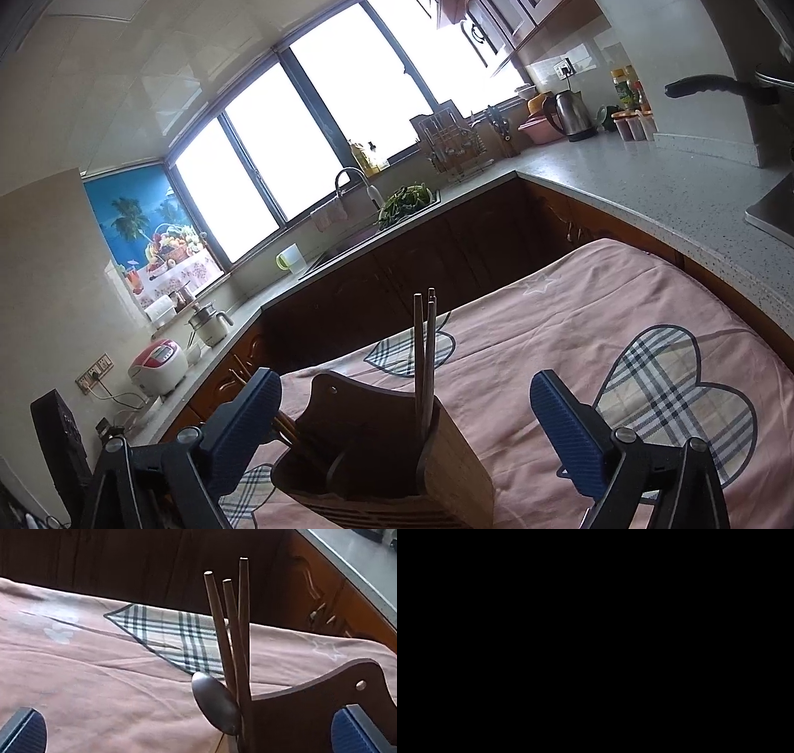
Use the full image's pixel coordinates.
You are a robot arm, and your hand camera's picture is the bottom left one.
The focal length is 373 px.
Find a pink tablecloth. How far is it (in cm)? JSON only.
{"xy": [59, 691], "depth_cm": 35.5}
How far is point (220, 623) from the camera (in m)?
0.183
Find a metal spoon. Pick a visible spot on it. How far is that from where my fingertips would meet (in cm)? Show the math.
Where the fingertips would meet: pixel (184, 701), depth ≈ 13.1 cm
Metal spoon: pixel (216, 701), depth ≈ 16.6 cm
Ahead = object depth - fingertip depth = 16.6 - 13.1 = 3.5 cm
Right of the fingertips ≈ 1.4 cm
Down from the fingertips ≈ 0.9 cm
Distance = √(ahead² + right² + down²) = √(3.5² + 1.4² + 0.9²) = 3.9 cm
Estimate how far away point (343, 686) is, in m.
0.198
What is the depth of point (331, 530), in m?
1.209
